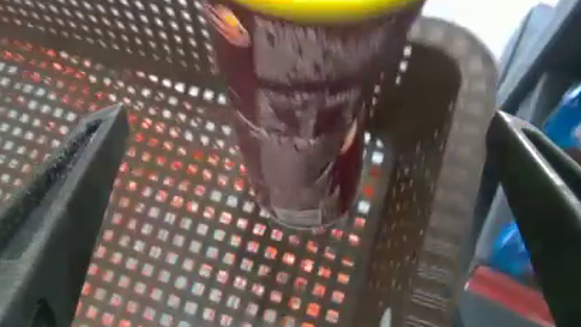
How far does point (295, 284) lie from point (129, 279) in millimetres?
106

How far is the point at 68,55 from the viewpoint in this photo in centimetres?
35.3

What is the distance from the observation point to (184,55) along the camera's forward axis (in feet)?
1.032

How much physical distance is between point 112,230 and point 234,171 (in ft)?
0.295

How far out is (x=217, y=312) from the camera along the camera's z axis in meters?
0.285

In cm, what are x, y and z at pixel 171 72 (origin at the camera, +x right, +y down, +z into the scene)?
(-8.8, -6.7, 33.3)

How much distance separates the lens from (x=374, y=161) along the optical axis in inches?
12.12

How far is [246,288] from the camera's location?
290 millimetres

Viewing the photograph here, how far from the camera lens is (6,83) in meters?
0.349

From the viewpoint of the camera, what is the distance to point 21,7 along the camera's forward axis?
1.088ft

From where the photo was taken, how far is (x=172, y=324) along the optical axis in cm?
28.3

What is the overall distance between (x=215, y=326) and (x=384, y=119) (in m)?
0.168

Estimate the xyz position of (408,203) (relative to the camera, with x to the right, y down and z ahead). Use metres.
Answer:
(0.065, 0.022, 0.258)

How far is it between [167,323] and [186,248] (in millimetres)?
47
